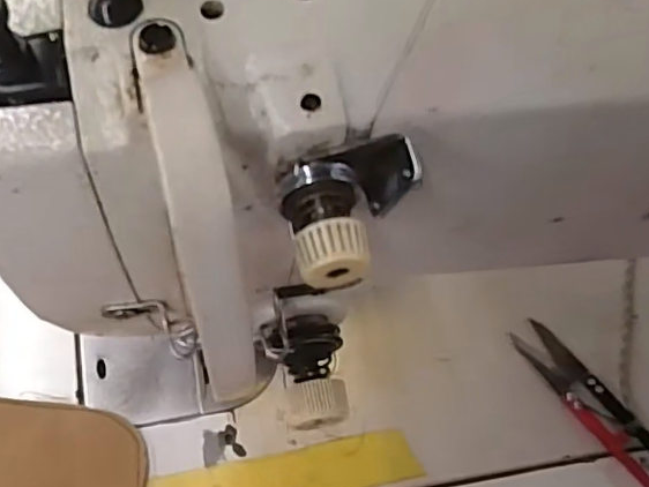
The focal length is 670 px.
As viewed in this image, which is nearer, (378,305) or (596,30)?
(596,30)

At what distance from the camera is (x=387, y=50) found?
14.2 cm

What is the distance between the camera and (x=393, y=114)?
14.3 cm

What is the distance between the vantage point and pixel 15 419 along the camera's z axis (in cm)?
30.7

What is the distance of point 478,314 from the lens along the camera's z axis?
36.0 cm

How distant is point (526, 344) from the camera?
35.0 centimetres

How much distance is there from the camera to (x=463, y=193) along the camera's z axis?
0.526 ft

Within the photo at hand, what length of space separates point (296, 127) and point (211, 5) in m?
0.033

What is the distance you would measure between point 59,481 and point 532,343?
0.243 meters

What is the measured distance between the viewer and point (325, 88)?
0.450ft

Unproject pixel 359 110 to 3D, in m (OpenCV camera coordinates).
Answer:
(0.007, -0.027, 0.142)

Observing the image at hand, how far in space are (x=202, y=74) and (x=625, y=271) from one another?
0.314m

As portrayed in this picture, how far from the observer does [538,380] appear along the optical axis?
341 mm

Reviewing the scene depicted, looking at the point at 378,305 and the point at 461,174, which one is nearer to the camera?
the point at 461,174

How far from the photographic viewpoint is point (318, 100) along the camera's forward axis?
0.446ft

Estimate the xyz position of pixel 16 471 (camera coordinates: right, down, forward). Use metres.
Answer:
(-0.145, 0.107, 0.296)

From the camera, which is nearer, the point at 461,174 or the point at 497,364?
the point at 461,174

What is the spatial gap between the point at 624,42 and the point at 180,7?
0.094 m

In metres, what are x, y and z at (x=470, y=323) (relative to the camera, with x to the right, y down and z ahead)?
(0.075, 0.043, 0.356)

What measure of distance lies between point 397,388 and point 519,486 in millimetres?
73

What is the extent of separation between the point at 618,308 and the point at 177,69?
0.302 metres
